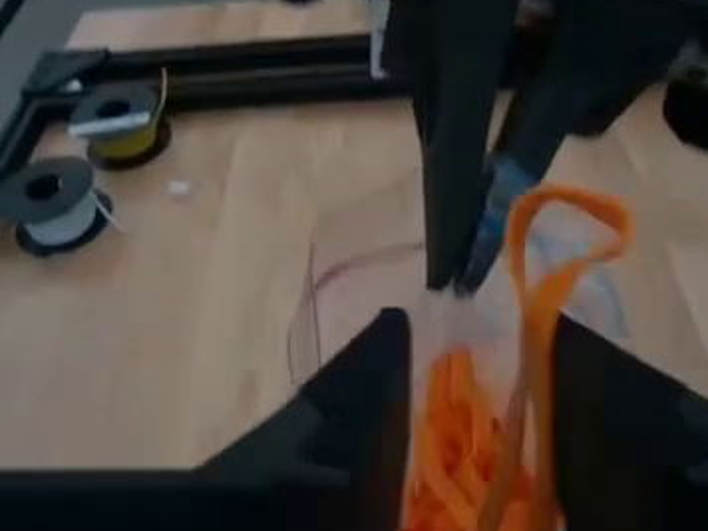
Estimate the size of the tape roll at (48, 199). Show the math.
True size ≈ 6.8 cm
Edge pixels: (30, 164), (77, 247)
Size in the image = √((77 − 30)² + (247 − 164)²) = 95 px
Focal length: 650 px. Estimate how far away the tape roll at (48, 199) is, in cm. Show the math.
Distance from the camera = focal length × true size / size in the image = 650 × 6.8 / 95 = 46.5 cm
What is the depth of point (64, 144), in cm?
51.3
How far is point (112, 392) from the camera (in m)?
0.368
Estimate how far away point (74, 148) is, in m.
0.510
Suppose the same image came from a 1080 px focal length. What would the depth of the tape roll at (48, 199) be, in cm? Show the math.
Distance from the camera = focal length × true size / size in the image = 1080 × 6.8 / 95 = 77.3 cm
